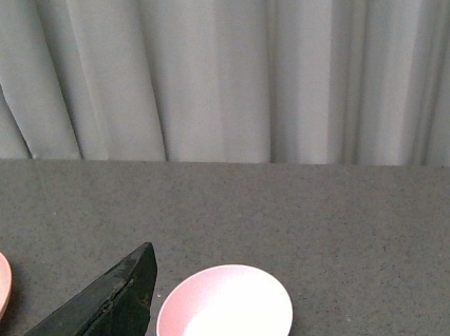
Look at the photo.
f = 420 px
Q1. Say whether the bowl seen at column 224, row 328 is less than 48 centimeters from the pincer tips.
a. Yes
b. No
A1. a.

